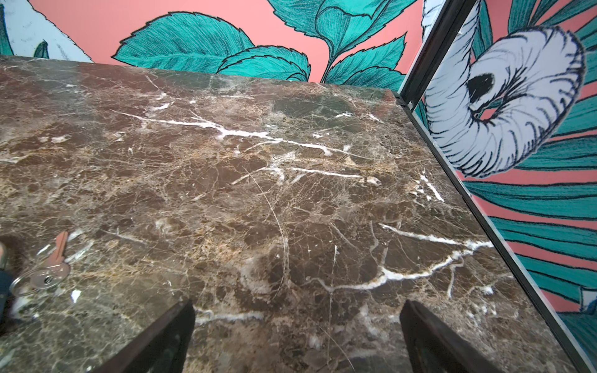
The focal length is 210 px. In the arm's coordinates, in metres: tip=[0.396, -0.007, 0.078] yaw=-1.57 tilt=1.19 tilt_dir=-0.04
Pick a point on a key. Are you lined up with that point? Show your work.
Key: at (55, 264)
Going straight down, the gripper lands at: (282, 339)
Gap right in the picture: about -0.170 m
Gap up in the picture: about 0.041 m
Picture right, in the arm's axes = (cos(yaw), sin(yaw)) = (cos(-1.57), sin(-1.57)) = (0.001, -1.000)
Picture up, in the arm's axes = (-sin(yaw), cos(yaw)) = (1.000, 0.001)
Move = gap right * picture right + gap up * picture up = -0.170 * (0.001, -1.000) + 0.041 * (1.000, 0.001) = (0.041, 0.170) m
New position = tip + move = (0.396, -0.007) + (0.041, 0.170) = (0.437, 0.163) m
Length of the move = sqrt(0.041^2 + 0.170^2) = 0.175 m
Lined up (within 0.02 m)? 0.175 >= 0.02, so no
